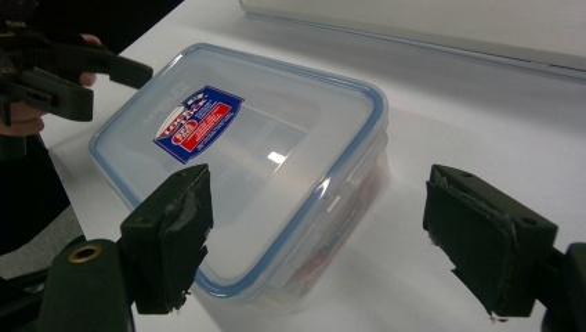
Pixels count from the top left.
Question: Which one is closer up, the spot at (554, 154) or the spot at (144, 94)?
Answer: The spot at (554, 154)

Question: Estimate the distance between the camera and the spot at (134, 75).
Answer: 27.0cm

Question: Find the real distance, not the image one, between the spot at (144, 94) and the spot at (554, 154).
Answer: 27.4cm

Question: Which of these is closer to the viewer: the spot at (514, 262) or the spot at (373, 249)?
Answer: The spot at (514, 262)

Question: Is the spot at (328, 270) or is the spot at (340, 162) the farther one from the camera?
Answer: The spot at (328, 270)

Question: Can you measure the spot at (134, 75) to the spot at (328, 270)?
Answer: 23.6cm

